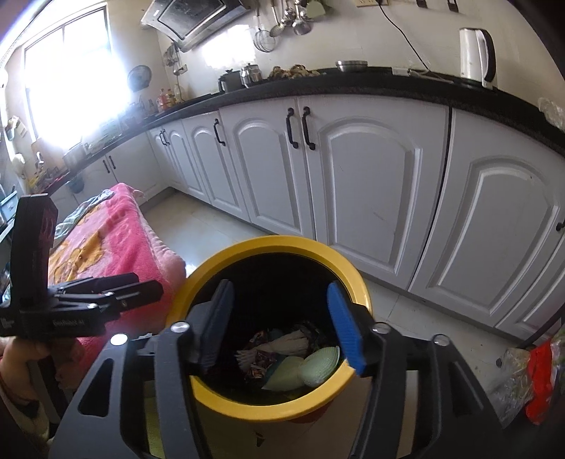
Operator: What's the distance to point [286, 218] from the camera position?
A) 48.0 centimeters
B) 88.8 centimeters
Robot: B) 88.8 centimeters
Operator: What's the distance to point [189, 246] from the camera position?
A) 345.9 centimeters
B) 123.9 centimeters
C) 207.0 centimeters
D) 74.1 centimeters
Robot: B) 123.9 centimeters
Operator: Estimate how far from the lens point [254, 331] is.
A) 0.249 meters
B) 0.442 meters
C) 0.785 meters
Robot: B) 0.442 meters
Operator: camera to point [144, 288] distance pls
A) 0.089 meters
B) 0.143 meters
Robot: B) 0.143 meters
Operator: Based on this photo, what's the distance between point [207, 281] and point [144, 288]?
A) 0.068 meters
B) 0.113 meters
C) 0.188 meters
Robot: C) 0.188 meters
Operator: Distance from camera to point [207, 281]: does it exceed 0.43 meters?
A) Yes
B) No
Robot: B) No
